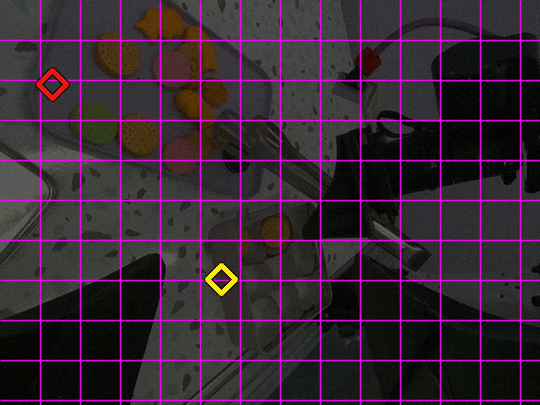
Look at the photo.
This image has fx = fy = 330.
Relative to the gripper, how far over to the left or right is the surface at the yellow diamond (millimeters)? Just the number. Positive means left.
65
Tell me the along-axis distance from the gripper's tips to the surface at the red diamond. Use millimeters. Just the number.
226
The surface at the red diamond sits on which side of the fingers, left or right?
left
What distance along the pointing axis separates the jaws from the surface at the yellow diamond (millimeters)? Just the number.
145
